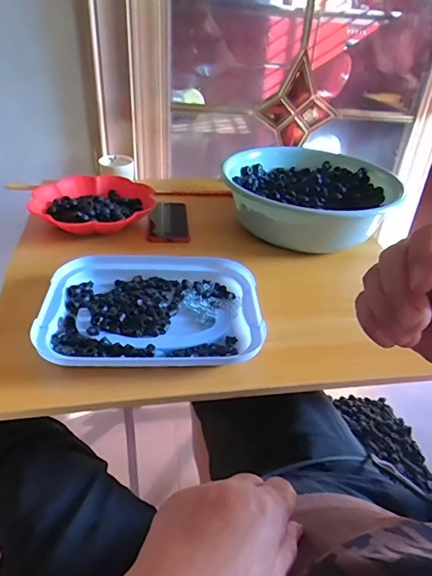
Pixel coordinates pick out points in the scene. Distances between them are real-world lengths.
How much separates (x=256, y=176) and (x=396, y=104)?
1.91m

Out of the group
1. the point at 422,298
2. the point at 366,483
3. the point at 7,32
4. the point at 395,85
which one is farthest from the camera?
the point at 395,85

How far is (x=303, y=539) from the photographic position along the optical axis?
0.938 feet

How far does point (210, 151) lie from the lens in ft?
6.80

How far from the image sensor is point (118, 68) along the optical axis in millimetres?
919

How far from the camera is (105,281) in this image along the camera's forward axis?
0.61 m

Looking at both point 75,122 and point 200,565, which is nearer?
point 200,565

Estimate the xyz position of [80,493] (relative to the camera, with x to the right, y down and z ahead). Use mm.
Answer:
(-148, 225, 482)

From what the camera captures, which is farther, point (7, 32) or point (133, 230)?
point (7, 32)

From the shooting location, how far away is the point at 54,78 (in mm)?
937

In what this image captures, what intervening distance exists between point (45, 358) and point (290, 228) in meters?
0.40

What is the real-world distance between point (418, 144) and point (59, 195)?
56.43 inches

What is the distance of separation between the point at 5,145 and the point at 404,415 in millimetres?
1121

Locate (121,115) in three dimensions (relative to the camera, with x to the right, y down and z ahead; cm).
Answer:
(-20.8, -38.2, 97.5)

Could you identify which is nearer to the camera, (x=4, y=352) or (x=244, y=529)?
(x=244, y=529)

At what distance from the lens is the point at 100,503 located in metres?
0.47

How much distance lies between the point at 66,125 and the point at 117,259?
531mm

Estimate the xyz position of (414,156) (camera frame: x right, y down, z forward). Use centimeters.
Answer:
(78.9, -52.2, 175.1)

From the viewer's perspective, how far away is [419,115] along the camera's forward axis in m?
1.53

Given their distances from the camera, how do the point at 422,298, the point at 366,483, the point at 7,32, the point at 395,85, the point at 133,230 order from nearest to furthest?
the point at 422,298, the point at 366,483, the point at 133,230, the point at 7,32, the point at 395,85

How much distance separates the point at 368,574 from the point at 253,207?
537mm

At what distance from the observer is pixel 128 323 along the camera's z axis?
526mm

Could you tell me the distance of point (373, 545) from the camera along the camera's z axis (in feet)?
0.83
